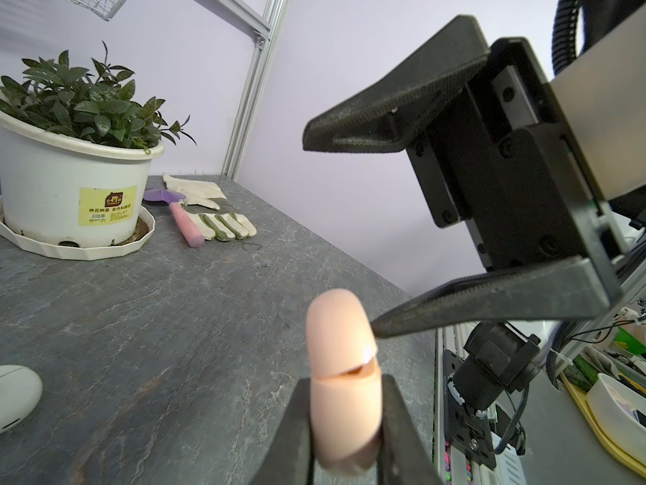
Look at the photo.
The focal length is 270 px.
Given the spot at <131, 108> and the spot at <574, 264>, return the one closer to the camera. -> spot at <574, 264>
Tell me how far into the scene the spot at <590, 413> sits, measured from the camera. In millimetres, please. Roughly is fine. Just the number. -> 533
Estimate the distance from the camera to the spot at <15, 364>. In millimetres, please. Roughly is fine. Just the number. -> 246
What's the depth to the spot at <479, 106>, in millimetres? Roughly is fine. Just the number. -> 110
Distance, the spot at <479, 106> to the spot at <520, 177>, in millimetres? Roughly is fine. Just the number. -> 34
